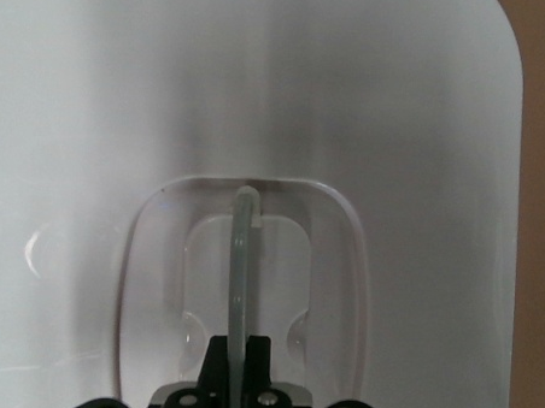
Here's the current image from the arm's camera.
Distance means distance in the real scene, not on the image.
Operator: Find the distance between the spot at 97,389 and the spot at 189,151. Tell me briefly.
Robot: Around 10.1 cm, point to point.
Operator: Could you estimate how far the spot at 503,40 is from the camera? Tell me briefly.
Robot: 19.9 cm.
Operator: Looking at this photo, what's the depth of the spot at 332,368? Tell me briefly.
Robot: About 20.0 cm.
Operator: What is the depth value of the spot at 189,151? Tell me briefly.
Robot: Maybe 18.8 cm.
